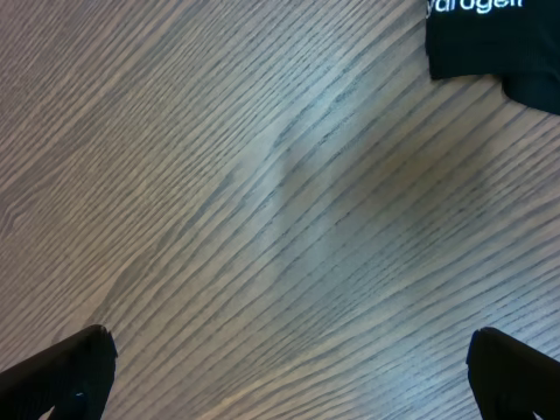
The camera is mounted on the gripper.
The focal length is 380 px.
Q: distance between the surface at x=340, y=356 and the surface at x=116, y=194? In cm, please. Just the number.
18.7
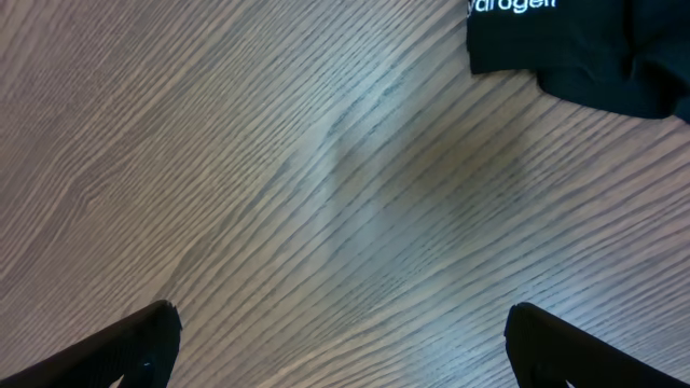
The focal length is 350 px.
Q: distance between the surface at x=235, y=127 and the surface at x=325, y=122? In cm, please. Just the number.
6.4
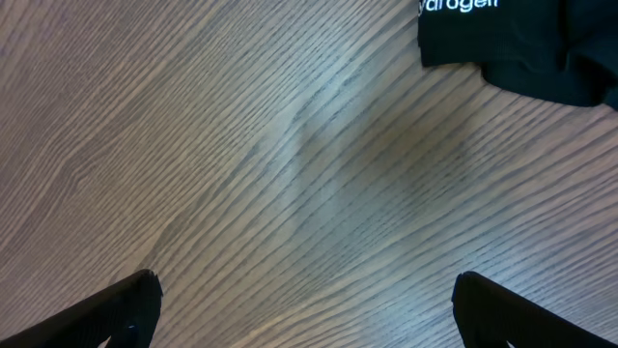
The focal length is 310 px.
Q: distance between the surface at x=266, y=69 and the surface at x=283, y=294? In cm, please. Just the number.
18.1
